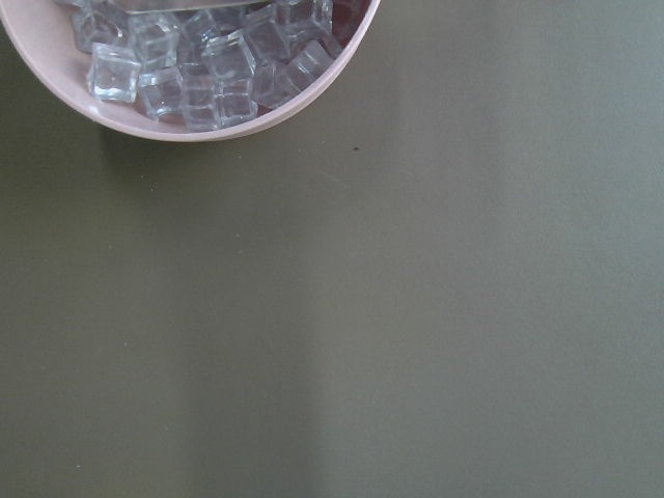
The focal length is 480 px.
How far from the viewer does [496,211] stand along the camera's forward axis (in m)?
0.32

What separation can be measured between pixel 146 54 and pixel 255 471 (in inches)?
10.96

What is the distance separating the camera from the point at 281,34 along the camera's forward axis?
0.852ft

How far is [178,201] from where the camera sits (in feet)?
1.09

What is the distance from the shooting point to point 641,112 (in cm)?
30.8

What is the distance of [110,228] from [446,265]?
234 millimetres

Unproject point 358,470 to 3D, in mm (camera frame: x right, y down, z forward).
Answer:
(17, 154, 330)

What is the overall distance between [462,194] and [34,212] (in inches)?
11.76

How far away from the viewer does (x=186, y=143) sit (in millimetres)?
331

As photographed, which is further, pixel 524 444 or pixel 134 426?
pixel 134 426

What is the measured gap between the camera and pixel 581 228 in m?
0.31

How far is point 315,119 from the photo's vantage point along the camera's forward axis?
1.062 ft

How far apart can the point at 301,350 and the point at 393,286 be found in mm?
77

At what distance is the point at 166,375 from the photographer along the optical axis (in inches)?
13.30

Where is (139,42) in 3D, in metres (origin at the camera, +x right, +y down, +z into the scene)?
(-0.108, -0.115, 0.267)

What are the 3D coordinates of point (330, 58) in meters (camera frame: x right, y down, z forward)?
(-0.002, -0.101, 0.258)

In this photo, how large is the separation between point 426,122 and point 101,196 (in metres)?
0.23

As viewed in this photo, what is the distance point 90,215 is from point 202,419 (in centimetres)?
16.4

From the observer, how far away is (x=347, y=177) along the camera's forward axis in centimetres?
32.3

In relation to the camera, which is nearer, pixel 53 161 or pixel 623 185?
pixel 623 185

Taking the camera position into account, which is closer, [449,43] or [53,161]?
[449,43]
